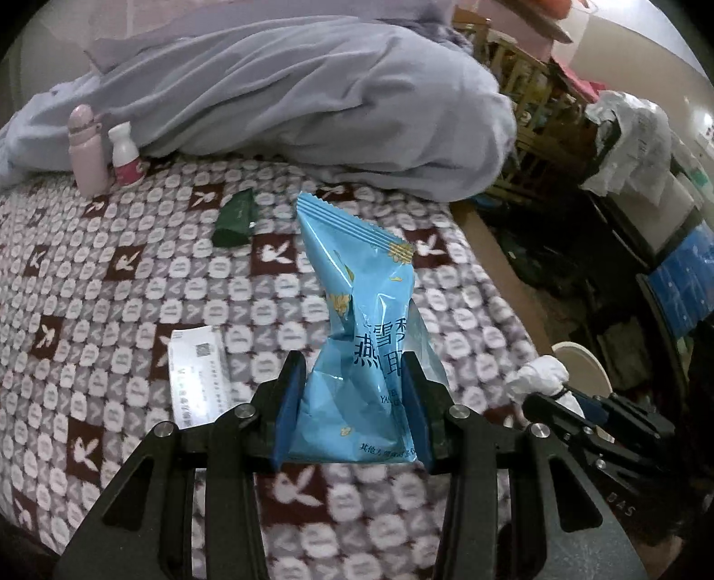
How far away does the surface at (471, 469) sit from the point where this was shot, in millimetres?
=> Approximately 51 mm.
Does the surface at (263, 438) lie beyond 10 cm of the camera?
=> No.
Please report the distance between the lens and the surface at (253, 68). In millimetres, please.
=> Approximately 247 mm.
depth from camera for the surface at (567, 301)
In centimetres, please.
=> Its depth is about 109.6 cm.
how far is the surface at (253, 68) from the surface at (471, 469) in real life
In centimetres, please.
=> 40.2 cm
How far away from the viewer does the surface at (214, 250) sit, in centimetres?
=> I'd say 28.5 cm.
